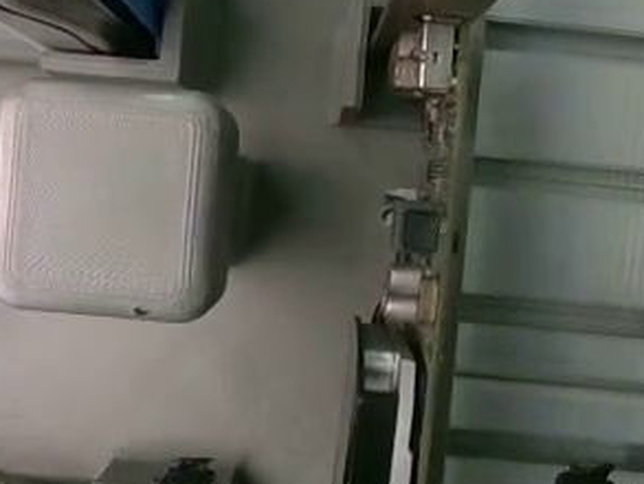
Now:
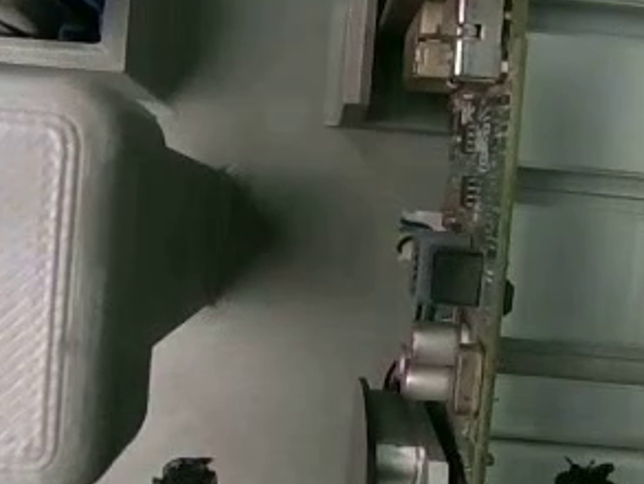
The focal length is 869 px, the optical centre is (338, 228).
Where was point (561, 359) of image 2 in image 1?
[515, 311]
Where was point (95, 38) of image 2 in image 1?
[155, 55]
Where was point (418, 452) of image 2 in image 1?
[395, 356]
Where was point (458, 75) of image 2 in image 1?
[422, 87]
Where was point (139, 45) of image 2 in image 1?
[188, 60]
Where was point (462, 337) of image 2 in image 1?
[425, 272]
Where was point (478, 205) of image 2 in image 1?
[438, 180]
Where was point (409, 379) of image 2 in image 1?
[389, 307]
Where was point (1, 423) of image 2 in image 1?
[161, 274]
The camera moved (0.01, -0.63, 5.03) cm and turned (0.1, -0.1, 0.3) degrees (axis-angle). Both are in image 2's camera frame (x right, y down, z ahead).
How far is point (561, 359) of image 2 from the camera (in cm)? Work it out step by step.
Same point in image 1: (515, 311)
Lens distortion: small
Corrected for the turn = (515, 311) rotated by (-0.1, 0.1, -0.3) degrees = (517, 312)
Shift in y = 312 - 359 = -47 px
Pixels from centre = 312 - 228 = 84 px
Depth = (focal length * move down - pixels from centre * move ahead) / shift = (869 * (-0.63) - 84 * 5.03) / (-47) = (-547.47 - 422.52) / (-47) = -969.99 / (-47) = 20.6 cm
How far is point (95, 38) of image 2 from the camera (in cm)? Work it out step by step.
Same point in image 1: (155, 55)
Lens distortion: small
Corrected for the turn = (155, 55) rotated by (-0.1, 0.1, -0.3) degrees = (156, 58)
Shift in x = 156 - 95 = 61 px
Pixels from centre = 156 - 338 = -182 px
Depth = (focal length * move right - pixels from centre * move ahead) / shift = (869 * 0.01 - (-182) * 5.03) / 61 = (8.69 - (-915.46)) / 61 = 924.15 / 61 = 15.2 cm
